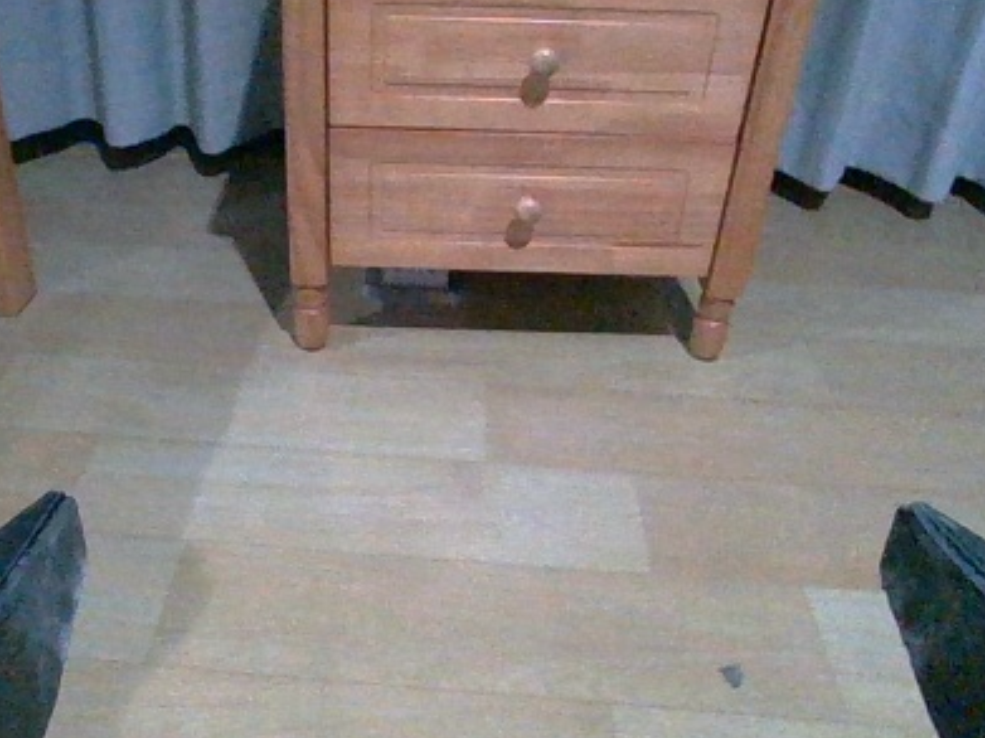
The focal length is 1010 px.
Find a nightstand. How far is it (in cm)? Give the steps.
Position in the image: (550, 3)
Edges: (285, 72), (794, 85)
Size in pixels = sqrt((794 - 285)^2 + (85 - 72)^2) = 509 px
Physical size: about 43.5 cm
Distance from the camera = focal length * physical size / size in pixels = 1010 * 43.5 / 509 = 86.3 cm
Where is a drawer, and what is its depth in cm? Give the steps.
Position in the image: (437, 46)
Edges: (330, 44), (753, 59)
Size in pixels = sqrt((753 - 330)^2 + (59 - 44)^2) = 423 px
Physical size: about 36.2 cm
Distance from the camera = focal length * physical size / size in pixels = 1010 * 36.2 / 423 = 86.4 cm
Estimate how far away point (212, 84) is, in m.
1.182
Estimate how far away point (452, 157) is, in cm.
91.1
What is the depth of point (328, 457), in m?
0.898
